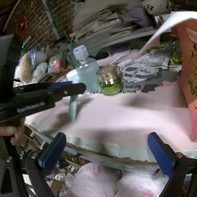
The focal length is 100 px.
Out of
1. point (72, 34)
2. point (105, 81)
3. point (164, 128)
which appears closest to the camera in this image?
point (164, 128)

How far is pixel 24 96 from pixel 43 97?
0.022 meters

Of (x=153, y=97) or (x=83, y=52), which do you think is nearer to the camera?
(x=153, y=97)

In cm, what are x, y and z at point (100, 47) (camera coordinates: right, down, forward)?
(0.5, -18.0, 33.4)

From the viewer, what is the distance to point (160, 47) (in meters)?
0.285

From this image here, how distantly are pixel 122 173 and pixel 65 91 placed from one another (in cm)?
31.2

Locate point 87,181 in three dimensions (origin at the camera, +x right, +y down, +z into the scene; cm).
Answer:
(-3.8, 24.6, 23.8)

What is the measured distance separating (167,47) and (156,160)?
364mm

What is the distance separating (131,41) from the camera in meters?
0.345

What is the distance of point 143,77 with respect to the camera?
216 millimetres

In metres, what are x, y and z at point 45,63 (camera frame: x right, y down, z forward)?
(-0.243, -0.158, 0.414)

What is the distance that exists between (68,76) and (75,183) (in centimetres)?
32.2

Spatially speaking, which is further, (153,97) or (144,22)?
(144,22)

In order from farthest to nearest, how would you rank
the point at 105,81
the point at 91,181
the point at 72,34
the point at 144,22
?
the point at 72,34 → the point at 144,22 → the point at 91,181 → the point at 105,81

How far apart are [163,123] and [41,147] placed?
4.992 feet

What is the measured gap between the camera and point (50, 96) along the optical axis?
0.108 metres

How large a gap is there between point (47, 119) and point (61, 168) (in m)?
0.841

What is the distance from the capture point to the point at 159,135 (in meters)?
0.110

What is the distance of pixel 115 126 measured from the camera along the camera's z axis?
148mm

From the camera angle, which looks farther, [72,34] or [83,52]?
[72,34]

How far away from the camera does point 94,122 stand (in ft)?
0.557

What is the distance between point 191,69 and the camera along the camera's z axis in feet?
0.337

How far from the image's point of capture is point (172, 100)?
14.1 cm
